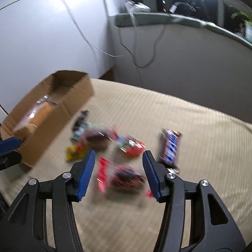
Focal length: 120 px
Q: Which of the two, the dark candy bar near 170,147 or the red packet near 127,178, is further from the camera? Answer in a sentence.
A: Depth comparison of the dark candy bar near 170,147 and the red packet near 127,178: the farther is the dark candy bar.
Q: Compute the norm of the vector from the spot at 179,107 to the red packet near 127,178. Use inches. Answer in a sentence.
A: A string stretched from the spot at 179,107 to the red packet near 127,178 would measure 7.5 inches.
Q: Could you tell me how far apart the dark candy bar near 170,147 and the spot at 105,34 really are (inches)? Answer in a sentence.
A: Measured point to point, the dark candy bar near 170,147 and the spot at 105,34 are 24.6 inches apart.
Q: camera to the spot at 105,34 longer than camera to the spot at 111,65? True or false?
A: False.
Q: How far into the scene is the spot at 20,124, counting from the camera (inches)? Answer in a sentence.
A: Along the camera's viewing axis, the spot at 20,124 is 7.6 inches out.
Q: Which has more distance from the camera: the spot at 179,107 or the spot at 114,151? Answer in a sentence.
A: Comparing the spot at 114,151 with the spot at 179,107, the object at greater depth is the spot at 179,107.
